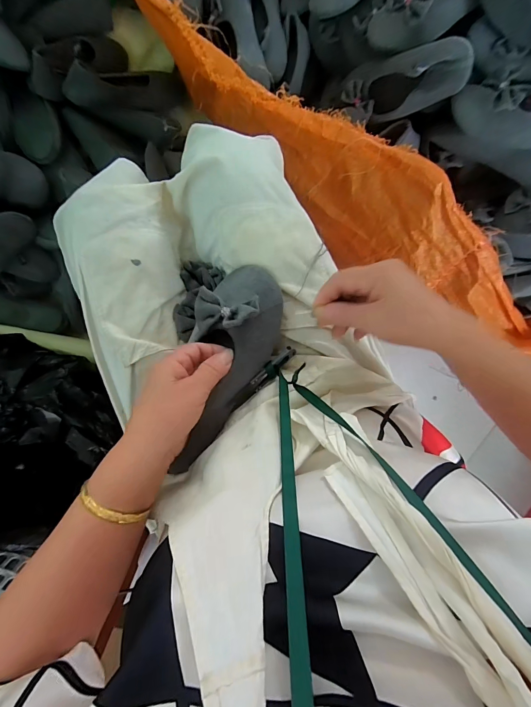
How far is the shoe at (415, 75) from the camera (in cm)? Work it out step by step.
Edge pixels: (340, 99), (474, 56)
Actual span parallel to the image plane ~ 23.3 cm
Span in pixels = sqrt((474 - 340)**2 + (99 - 56)**2) = 141 px
Focal length ~ 330 px
Distance = focal length * actual span / span in pixels = 330 * 23.3 / 141 = 54.5 cm
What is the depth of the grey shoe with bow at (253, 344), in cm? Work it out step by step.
Edge pixels: (189, 275), (182, 473)
Actual span parallel to the image plane ~ 21.4 cm
Span in pixels = sqrt((189 - 182)**2 + (473 - 275)**2) = 198 px
Distance = focal length * actual span / span in pixels = 330 * 21.4 / 198 = 35.7 cm
